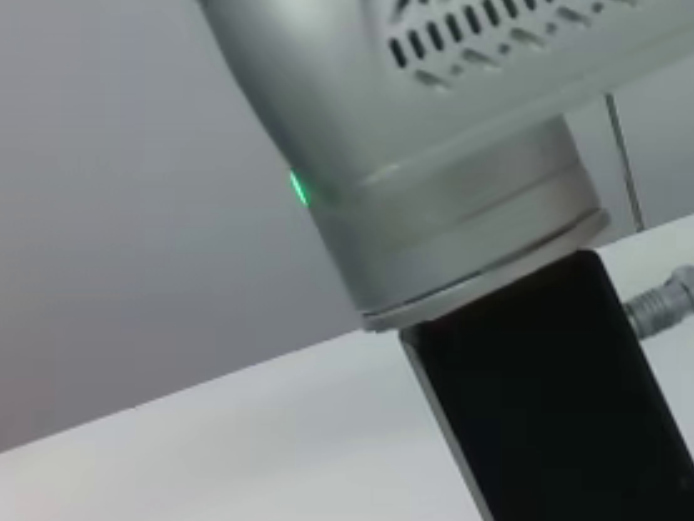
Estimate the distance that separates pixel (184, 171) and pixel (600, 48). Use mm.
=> I get 547 mm.
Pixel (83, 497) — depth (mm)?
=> About 673 mm from the camera.
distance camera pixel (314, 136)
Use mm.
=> About 299 mm.
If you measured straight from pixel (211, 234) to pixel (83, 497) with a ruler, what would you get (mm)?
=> 202 mm
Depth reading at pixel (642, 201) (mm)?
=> It's about 831 mm away.
